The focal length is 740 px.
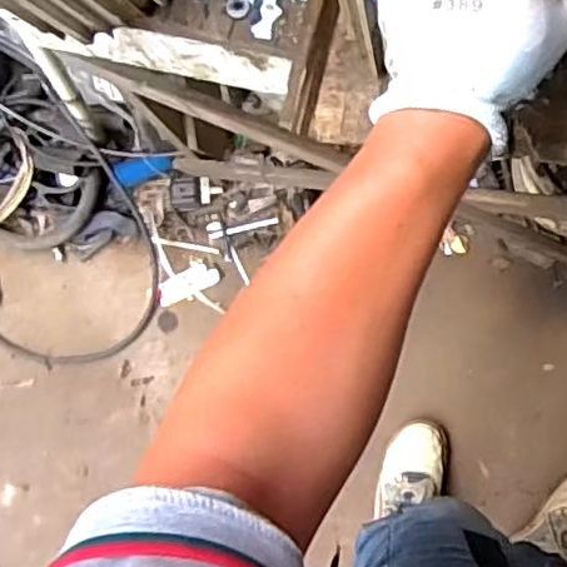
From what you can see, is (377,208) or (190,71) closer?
(377,208)

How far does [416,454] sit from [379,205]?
3.083 feet

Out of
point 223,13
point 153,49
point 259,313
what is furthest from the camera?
point 153,49

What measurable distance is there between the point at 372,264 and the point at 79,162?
1.023m

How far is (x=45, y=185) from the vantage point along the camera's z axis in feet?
4.349

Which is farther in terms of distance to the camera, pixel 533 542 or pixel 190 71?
pixel 533 542

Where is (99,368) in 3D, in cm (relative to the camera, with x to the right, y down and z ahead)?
(-32.4, 14.8, 138.2)

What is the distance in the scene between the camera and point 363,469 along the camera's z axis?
1.302m

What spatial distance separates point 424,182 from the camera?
33.7 centimetres

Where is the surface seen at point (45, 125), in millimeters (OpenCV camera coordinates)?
(-390, -263, 1261)

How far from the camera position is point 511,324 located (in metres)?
1.242

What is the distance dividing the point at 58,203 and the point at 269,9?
2.960 ft

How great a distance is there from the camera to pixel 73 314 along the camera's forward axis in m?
1.384

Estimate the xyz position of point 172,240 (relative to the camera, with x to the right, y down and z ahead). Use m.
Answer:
(-0.190, -0.076, 1.316)

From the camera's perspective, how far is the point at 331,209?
344 mm

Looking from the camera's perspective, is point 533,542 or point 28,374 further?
point 28,374

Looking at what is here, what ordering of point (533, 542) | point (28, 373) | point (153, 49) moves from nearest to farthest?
point (153, 49), point (533, 542), point (28, 373)

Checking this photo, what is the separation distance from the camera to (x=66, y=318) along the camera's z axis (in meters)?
1.386

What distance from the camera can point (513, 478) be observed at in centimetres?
122.5

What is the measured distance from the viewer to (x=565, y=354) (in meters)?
1.222

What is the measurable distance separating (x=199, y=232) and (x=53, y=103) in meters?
0.319

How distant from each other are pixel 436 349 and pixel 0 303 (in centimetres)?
77.6

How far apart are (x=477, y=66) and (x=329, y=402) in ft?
0.548
